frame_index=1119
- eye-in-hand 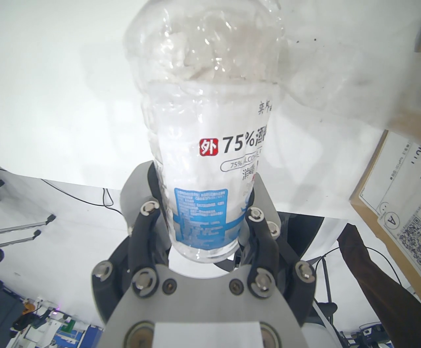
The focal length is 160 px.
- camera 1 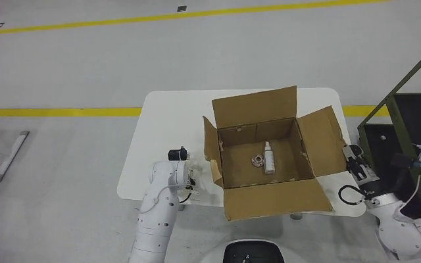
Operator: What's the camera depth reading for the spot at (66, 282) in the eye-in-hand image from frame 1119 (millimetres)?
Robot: 1840 mm
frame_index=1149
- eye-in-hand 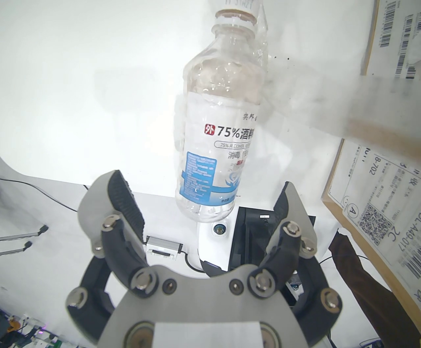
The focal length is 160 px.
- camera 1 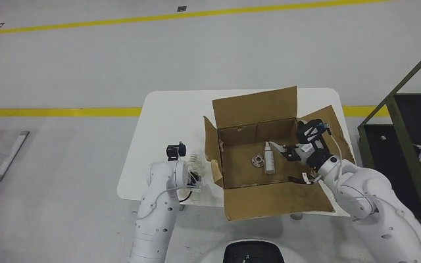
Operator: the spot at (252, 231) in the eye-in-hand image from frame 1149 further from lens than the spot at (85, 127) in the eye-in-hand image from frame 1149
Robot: yes
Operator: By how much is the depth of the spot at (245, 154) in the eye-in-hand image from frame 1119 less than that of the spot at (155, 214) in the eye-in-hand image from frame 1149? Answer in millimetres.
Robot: 1032 mm
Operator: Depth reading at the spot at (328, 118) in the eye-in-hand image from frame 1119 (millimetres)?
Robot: 133 mm
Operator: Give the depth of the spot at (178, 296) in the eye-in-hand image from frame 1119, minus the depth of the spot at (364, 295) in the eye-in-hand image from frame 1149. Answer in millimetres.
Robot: -567 mm
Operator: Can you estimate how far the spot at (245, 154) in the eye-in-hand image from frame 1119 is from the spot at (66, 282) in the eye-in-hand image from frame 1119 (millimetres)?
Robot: 2850 mm
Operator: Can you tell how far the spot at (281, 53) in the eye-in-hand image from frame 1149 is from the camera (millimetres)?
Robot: 138 mm
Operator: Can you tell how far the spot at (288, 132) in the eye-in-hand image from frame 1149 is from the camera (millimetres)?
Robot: 175 mm
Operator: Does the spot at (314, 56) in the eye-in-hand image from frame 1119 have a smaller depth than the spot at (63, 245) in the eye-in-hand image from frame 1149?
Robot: yes
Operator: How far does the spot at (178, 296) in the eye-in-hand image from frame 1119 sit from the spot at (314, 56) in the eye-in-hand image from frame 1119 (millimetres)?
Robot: 167 mm
